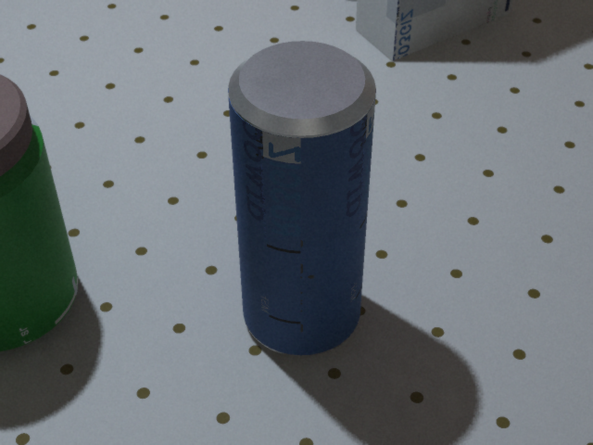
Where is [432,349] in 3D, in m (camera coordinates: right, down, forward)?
(0.060, 0.056, 0.426)

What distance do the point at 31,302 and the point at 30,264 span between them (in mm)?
21

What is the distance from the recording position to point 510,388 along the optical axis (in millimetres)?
411

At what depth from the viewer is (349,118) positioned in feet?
1.089

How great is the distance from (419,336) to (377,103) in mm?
164

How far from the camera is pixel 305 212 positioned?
35.5 cm

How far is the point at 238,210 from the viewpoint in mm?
378

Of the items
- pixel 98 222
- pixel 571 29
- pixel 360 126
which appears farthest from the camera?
pixel 571 29

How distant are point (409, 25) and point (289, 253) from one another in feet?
0.775

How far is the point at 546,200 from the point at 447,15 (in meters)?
0.143

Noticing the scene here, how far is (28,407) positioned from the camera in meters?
0.406

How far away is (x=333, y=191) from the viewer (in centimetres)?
35.0

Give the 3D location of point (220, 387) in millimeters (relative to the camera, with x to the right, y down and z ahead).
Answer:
(-32, 70, 413)

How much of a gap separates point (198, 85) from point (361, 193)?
0.219 meters

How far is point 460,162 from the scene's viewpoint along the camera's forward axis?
51.0cm

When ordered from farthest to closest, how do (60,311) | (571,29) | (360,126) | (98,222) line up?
(571,29) → (98,222) → (60,311) → (360,126)

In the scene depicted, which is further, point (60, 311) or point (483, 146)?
point (483, 146)

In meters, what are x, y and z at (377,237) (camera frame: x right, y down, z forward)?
(0.040, 0.007, 0.473)

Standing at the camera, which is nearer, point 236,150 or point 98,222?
point 236,150

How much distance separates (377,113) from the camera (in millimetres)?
538

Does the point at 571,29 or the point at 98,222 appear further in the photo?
the point at 571,29

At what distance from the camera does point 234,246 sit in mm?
469
